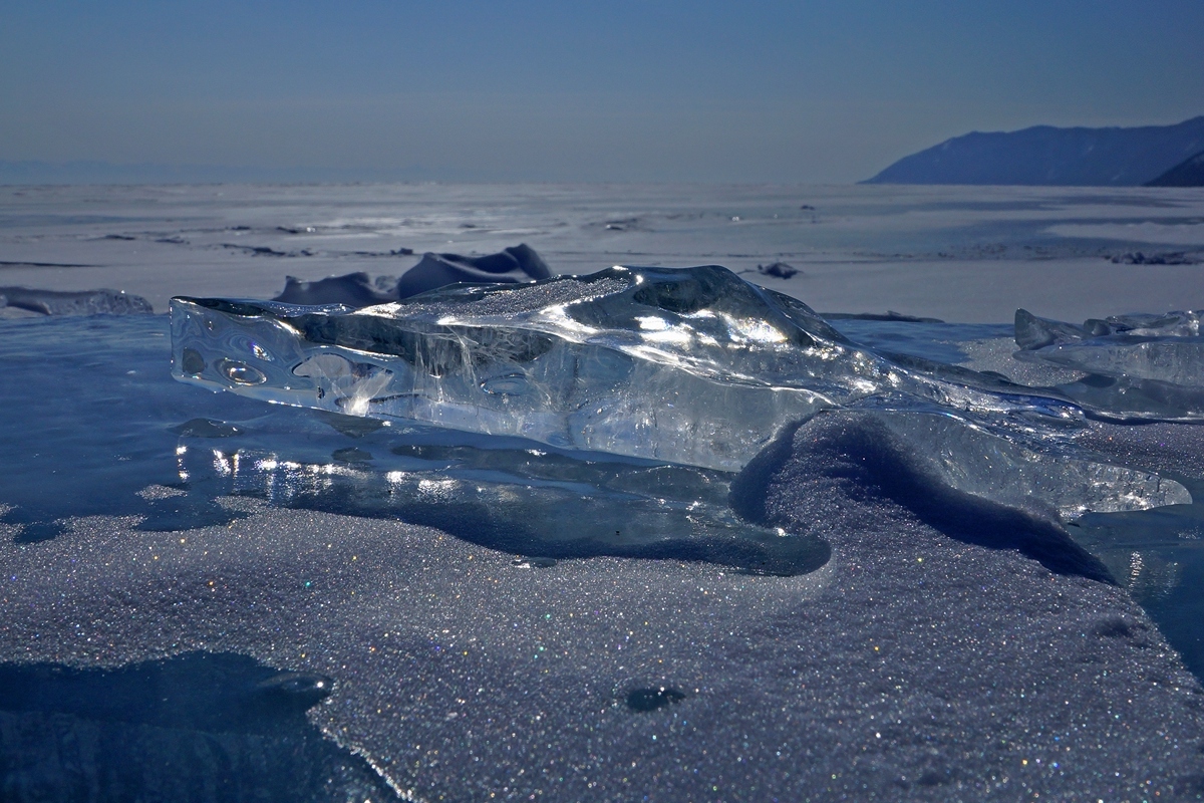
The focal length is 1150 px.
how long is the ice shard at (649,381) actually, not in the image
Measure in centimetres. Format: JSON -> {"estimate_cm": 85.0}
